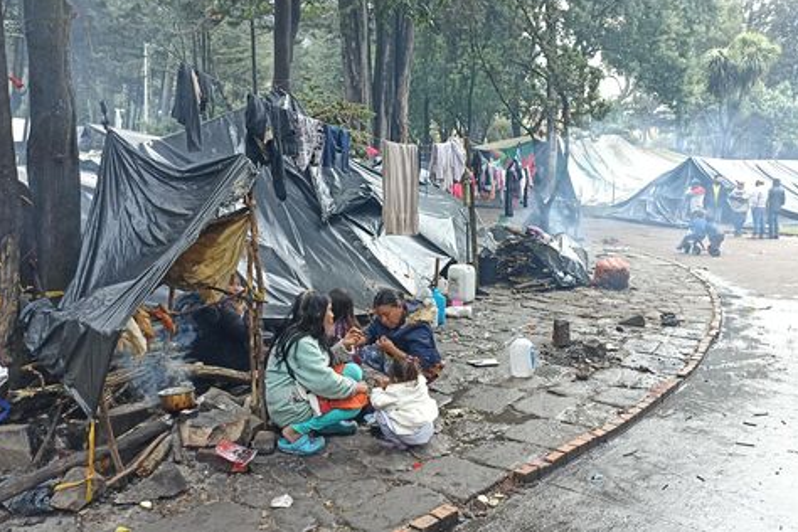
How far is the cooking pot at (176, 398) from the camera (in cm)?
517.6
